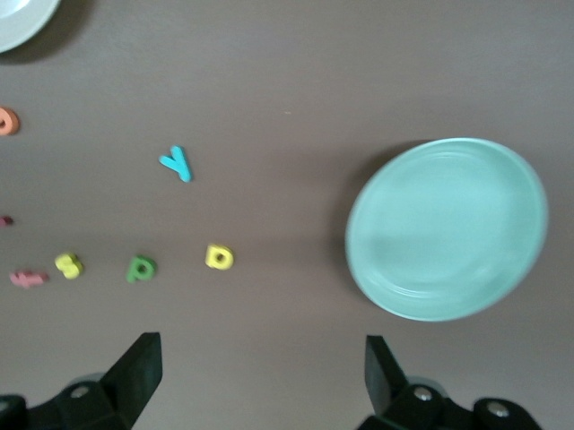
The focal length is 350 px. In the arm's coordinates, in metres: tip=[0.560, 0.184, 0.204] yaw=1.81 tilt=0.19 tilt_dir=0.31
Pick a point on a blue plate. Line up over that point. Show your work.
Blue plate: at (447, 224)
Where the gripper would land: (273, 213)
Gap right in the picture ≈ 0.184 m
Gap up in the picture ≈ -0.014 m
Picture right, in the arm's axes = (cos(yaw), sin(yaw)) = (cos(1.81), sin(1.81)) = (-0.237, 0.972)
Picture up, in the arm's axes = (-sin(yaw), cos(yaw)) = (-0.972, -0.237)
Move = gap right × picture right + gap up × picture up = 0.184 × (-0.237, 0.972) + (-0.014) × (-0.972, -0.237) = (-0.030, 0.182) m
Target = tip + move = (0.560, 0.184) + (-0.030, 0.182) = (0.530, 0.366) m
Distance to move = √((-0.030)² + 0.182²) = 0.184 m
Lined up to begin with (within 0.02 m)? 0.184 ≥ 0.02, so no
